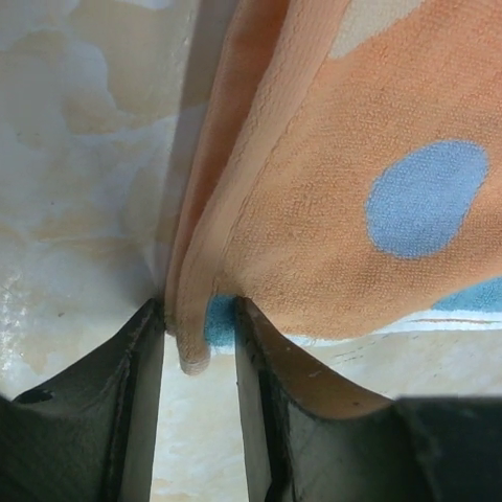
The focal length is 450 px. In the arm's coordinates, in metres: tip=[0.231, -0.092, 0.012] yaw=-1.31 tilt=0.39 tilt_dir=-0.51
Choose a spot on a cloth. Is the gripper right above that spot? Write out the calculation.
Cloth: at (410, 196)
Spot straight below the gripper: (196, 306)
Gap right in the picture ≈ 0.075 m
Gap up in the picture ≈ 0.031 m
Picture right, in the arm's axes = (cos(yaw), sin(yaw)) = (cos(-1.31), sin(-1.31)) = (0.258, -0.966)
Picture up, in the arm's axes = (-sin(yaw), cos(yaw)) = (0.966, 0.258)
Move = gap right · picture right + gap up · picture up = 0.075 · (0.258, -0.966) + 0.031 · (0.966, 0.258) = (0.049, -0.064) m
Goal = tip + move = (0.231, -0.092) + (0.049, -0.064) = (0.280, -0.156) m
Length of the move = √(0.049² + (-0.064)²) = 0.081 m
Lined up (within 0.02 m)? 0.081 ≥ 0.02, so no
